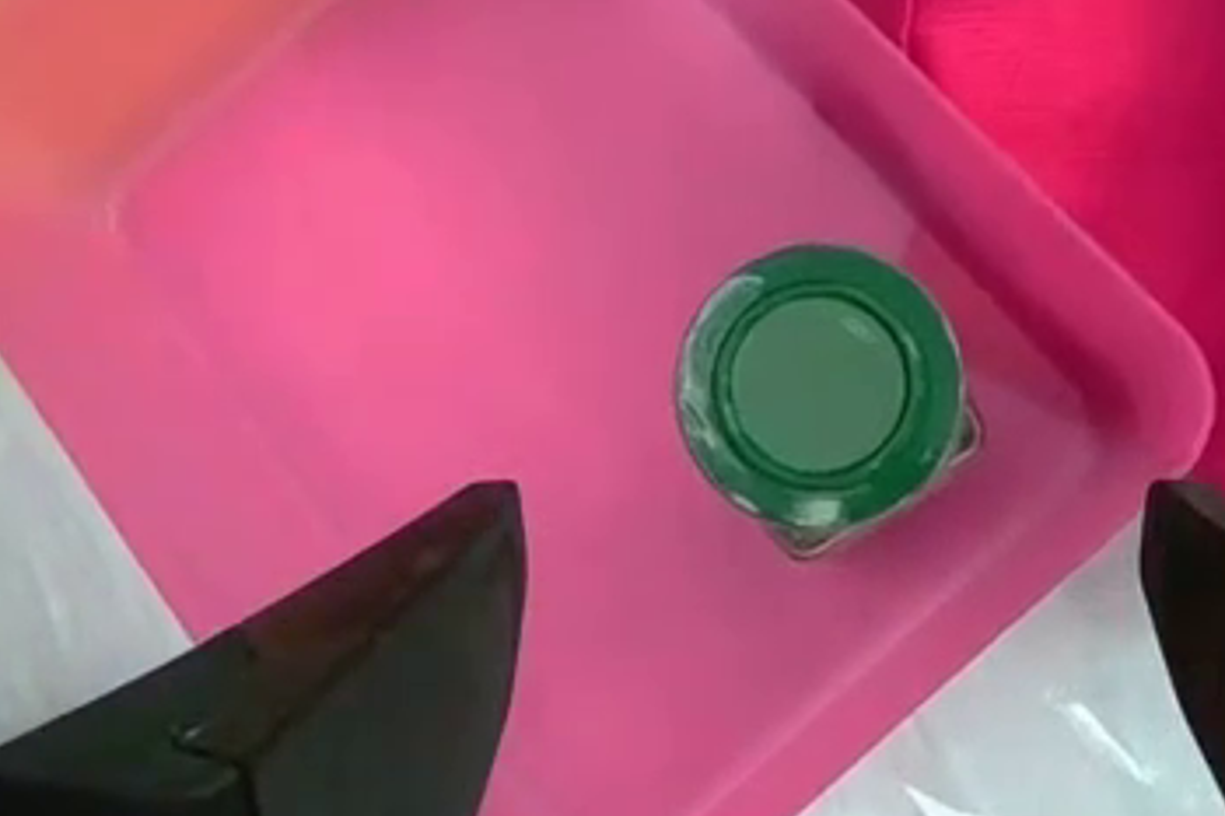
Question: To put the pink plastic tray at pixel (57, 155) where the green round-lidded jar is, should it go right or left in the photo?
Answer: Right.

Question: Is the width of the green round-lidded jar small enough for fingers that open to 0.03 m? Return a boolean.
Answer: False

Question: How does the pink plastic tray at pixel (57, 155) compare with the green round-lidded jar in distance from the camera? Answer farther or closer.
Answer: Farther.

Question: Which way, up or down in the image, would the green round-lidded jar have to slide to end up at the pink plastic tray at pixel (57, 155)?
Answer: Up.

